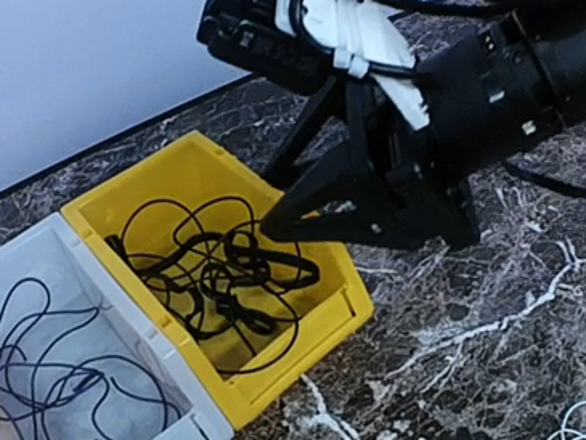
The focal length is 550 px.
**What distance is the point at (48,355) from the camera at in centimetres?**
approx. 35.8 cm

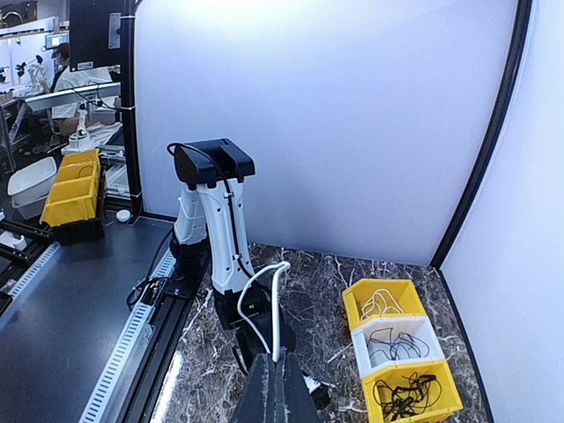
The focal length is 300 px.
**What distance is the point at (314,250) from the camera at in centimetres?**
approx. 95.5 cm

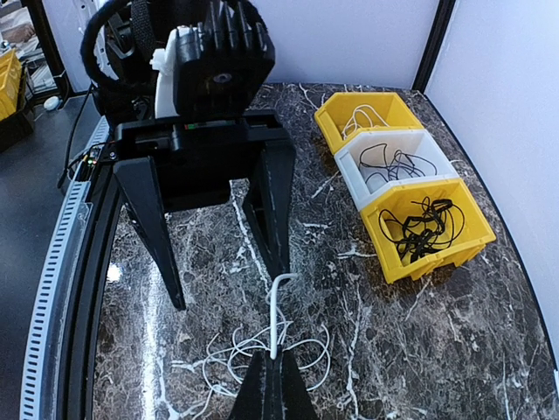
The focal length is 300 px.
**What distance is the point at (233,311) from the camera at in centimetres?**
approx. 37.3 cm

